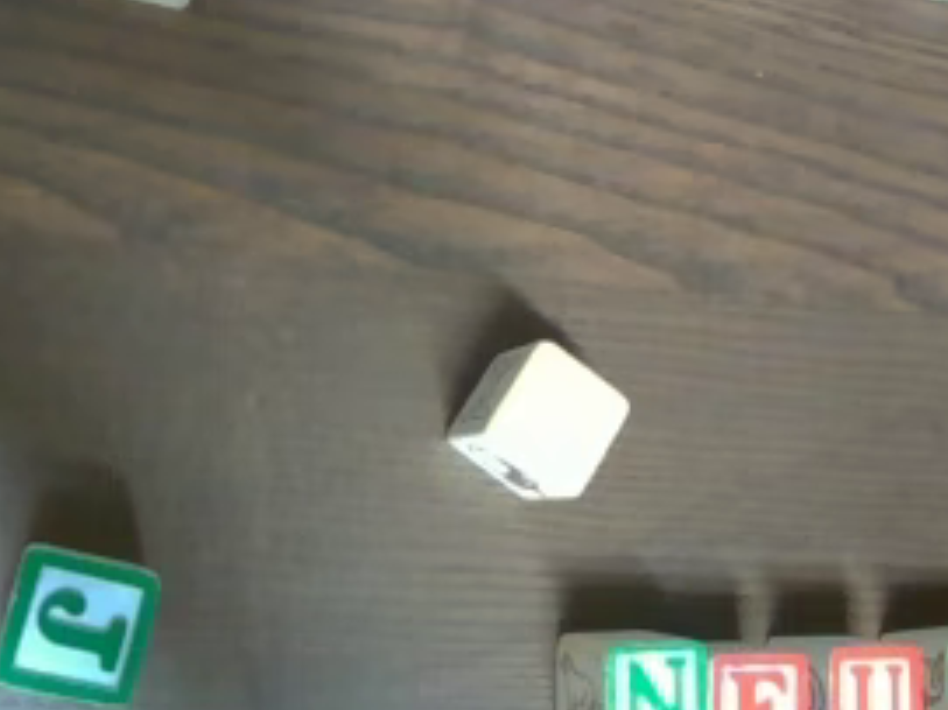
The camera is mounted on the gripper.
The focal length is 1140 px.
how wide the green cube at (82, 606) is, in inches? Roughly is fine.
1 in.
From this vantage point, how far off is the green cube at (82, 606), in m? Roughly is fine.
0.25 m.
